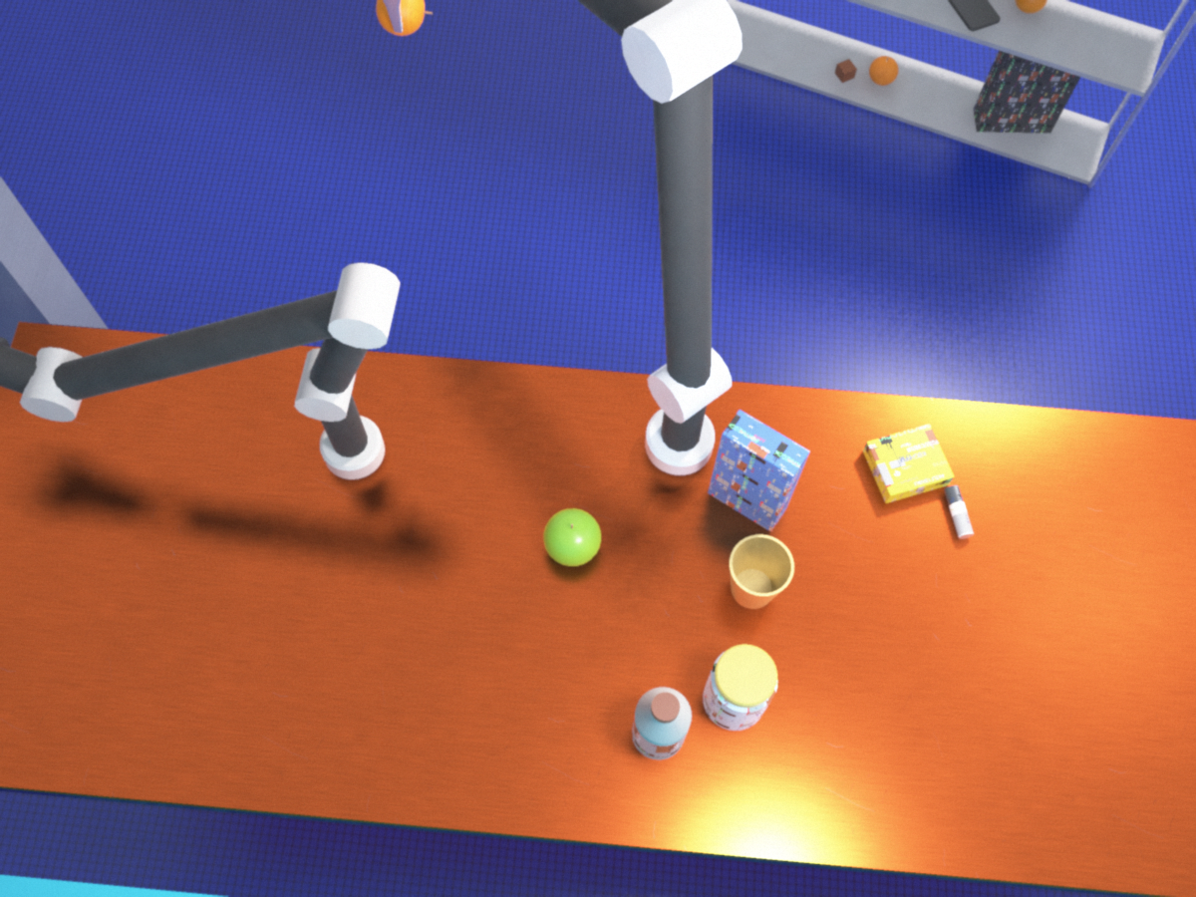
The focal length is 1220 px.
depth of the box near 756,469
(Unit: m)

1.38 m.

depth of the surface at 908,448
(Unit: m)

1.52 m.

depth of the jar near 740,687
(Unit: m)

1.30 m.

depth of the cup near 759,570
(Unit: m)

1.48 m.

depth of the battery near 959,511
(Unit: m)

1.50 m.

